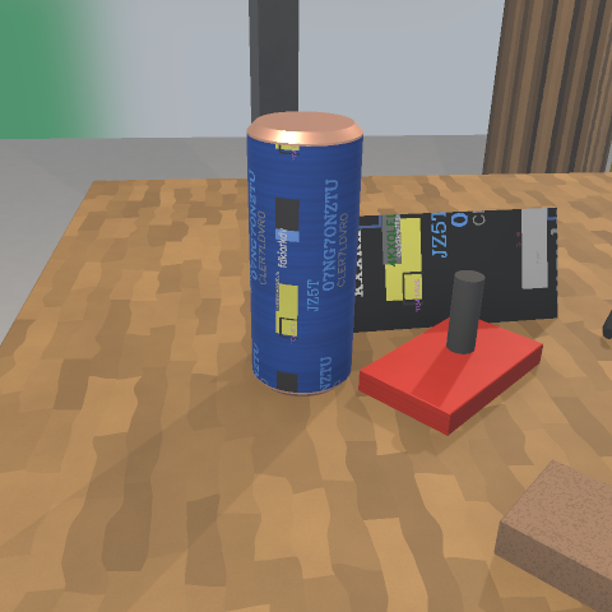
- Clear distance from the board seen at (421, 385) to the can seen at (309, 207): 0.7 cm
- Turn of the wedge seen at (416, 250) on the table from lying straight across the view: 10 degrees
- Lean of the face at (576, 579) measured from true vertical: 0 degrees
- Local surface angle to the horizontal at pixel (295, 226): 90 degrees
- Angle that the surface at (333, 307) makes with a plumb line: 0 degrees
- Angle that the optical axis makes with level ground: 27 degrees
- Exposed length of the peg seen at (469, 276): 4.2 cm
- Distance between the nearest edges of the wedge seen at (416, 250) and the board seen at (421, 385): 0.5 cm
